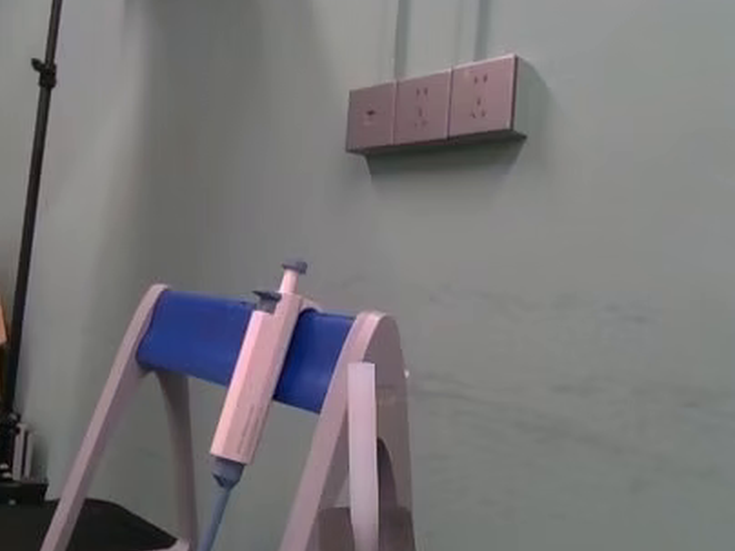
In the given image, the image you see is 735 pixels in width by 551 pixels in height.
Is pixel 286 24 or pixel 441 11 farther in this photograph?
pixel 286 24

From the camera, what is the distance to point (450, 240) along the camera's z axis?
2.912 ft

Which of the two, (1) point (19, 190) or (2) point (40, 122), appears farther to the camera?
(1) point (19, 190)

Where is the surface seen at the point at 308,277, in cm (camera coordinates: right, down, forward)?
(-8.9, 0.3, 105.9)

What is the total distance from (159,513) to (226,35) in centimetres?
88.3

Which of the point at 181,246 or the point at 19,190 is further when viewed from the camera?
the point at 19,190

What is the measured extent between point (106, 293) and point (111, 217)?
0.542ft

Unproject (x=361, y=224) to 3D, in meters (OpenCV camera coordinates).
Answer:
(-0.010, -0.070, 0.994)

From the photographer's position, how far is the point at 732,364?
66.1 cm

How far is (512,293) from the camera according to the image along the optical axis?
32.37 inches

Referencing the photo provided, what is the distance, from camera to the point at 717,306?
67.4 centimetres

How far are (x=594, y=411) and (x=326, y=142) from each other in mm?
542

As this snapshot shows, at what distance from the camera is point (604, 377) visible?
2.427 feet

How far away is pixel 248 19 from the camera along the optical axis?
1.22 metres

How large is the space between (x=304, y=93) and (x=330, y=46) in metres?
0.08

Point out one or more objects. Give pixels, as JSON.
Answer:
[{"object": "stirring rod", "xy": [364, 499]}]

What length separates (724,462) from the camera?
65.6cm

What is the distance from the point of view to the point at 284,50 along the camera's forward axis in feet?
3.76
